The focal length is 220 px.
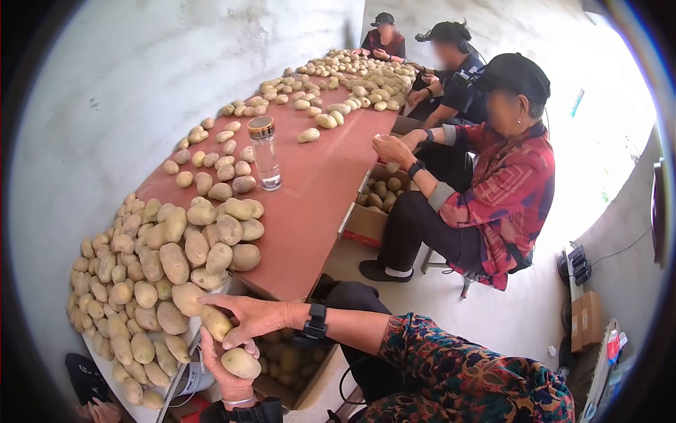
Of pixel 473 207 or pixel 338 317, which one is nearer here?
pixel 338 317

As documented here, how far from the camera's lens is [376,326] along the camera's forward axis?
1.006 ft

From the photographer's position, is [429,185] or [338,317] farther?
[429,185]

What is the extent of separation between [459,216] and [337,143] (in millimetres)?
482

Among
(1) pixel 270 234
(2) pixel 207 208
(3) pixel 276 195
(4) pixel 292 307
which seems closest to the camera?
(4) pixel 292 307

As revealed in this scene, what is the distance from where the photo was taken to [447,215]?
0.509 meters

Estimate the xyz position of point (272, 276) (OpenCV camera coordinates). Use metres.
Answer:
(-0.146, 0.137, 0.451)

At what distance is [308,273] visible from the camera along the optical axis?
18.10 inches

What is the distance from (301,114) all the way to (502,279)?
107.4cm

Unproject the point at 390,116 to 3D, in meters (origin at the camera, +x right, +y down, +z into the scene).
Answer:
(0.242, -0.461, 0.923)

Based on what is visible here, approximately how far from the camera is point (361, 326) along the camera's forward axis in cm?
30.6

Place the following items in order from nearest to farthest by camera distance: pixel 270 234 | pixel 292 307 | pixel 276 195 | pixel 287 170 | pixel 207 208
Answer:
1. pixel 292 307
2. pixel 207 208
3. pixel 270 234
4. pixel 276 195
5. pixel 287 170

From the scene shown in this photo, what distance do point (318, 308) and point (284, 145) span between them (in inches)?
23.63

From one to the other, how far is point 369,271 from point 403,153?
1.655 feet

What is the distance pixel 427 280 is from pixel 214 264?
0.861 m

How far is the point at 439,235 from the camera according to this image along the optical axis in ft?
1.825

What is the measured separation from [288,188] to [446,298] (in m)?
0.829

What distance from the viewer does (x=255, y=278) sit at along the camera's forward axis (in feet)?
1.457

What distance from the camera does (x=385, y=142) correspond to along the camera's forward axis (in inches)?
23.74

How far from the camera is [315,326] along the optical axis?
0.299 meters

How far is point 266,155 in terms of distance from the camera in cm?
51.8

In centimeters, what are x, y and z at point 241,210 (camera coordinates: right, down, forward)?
(-21.5, -0.8, 44.3)

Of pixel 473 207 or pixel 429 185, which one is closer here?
pixel 473 207
